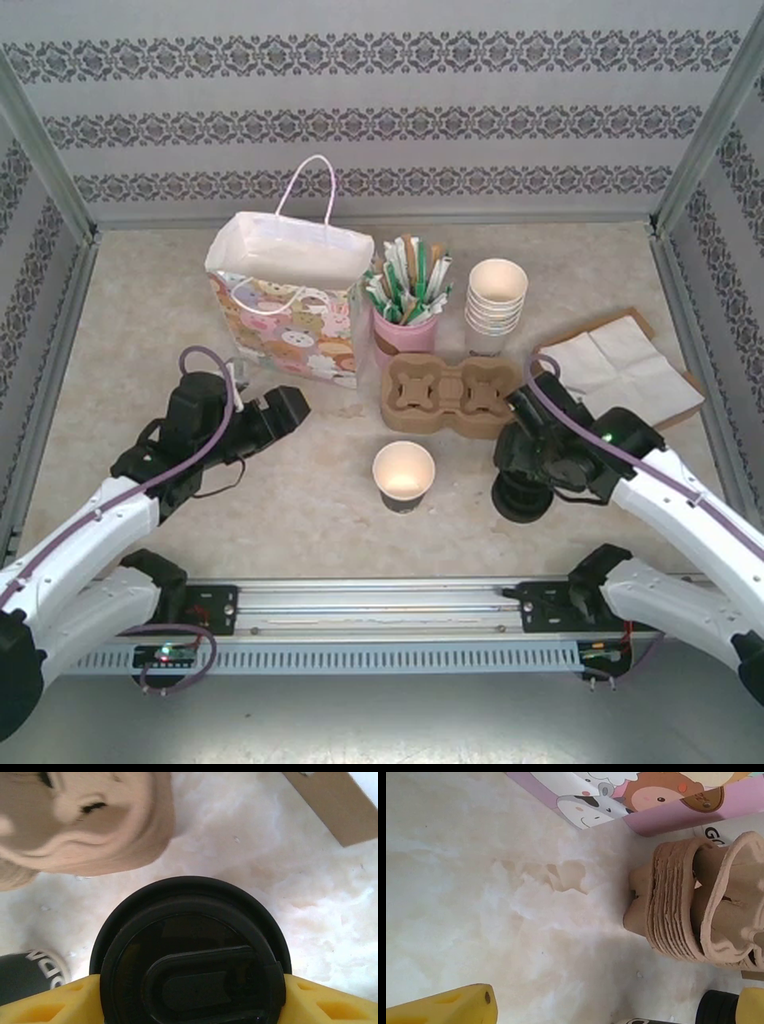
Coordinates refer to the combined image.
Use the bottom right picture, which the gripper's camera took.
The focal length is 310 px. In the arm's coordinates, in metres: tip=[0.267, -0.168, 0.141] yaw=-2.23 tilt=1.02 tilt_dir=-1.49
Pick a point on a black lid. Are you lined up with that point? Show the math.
Black lid: pixel (719, 1009)
Where the gripper would land, going straight down: (445, 969)
Error right in the image ≈ 0.315 m
Error up in the image ≈ -0.068 m
Image right, in the arm's axes = (cos(yaw), sin(yaw)) = (cos(-2.23), sin(-2.23)) = (-0.612, -0.790)
Image up, in the arm's axes = (-sin(yaw), cos(yaw)) = (0.790, -0.612)
Move = error right × image right + error up × image up = 0.315 × (-0.612, -0.790) + (-0.068) × (0.790, -0.612) = (-0.246, -0.207) m
Target = tip + move = (0.267, -0.168) + (-0.246, -0.207) = (0.021, -0.375) m
Length of the move = √((-0.246)² + (-0.207)²) = 0.322 m
Lined up (within 0.02 m)? 0.322 ≥ 0.02, so no
